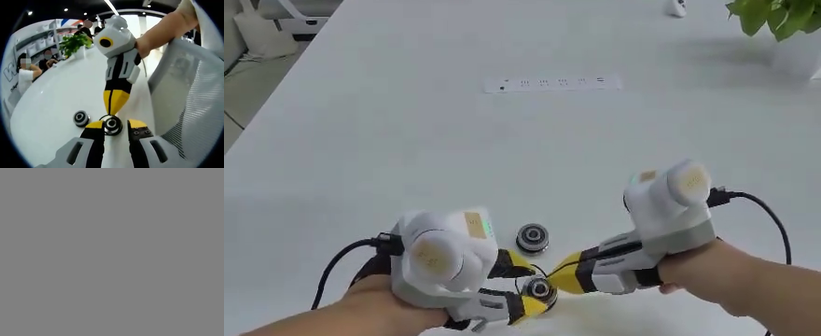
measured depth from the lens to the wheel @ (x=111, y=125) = 136 millimeters
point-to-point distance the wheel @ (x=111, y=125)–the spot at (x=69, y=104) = 167 millimeters
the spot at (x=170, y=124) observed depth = 780 millimeters
